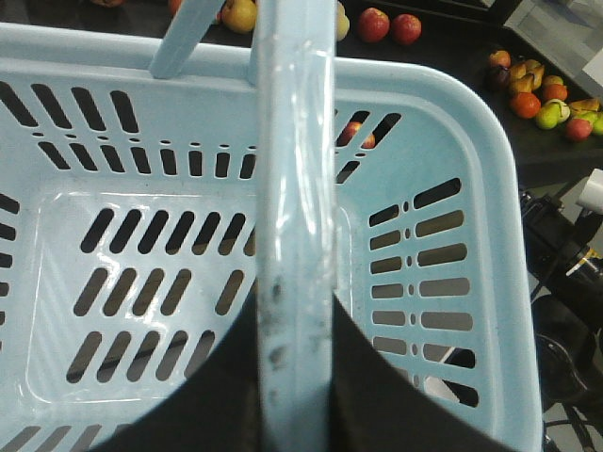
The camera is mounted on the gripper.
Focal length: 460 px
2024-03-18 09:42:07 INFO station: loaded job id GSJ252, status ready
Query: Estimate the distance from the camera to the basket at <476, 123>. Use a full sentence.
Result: As far as I can tell, the basket at <476, 123> is 21.6 centimetres from the camera.
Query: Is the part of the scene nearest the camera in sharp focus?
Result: No, the nearest part is blurry.
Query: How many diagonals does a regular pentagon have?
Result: Five
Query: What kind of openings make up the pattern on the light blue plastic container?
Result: Rows of rounded slots
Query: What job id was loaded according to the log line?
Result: GSJ252
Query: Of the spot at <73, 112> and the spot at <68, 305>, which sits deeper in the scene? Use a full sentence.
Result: Looking at the spot at <73, 112> and the spot at <68, 305>, the one further back is the spot at <68, 305>.
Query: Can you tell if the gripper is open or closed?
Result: No, its jaws can't be clearly seen.
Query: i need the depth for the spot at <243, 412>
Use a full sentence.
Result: The camera sees the spot at <243, 412> at a depth of 6.6 centimetres.
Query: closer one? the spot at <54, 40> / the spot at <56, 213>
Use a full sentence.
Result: Checking the spot at <54, 40> against the spot at <56, 213>, the one with less depth is the spot at <54, 40>.
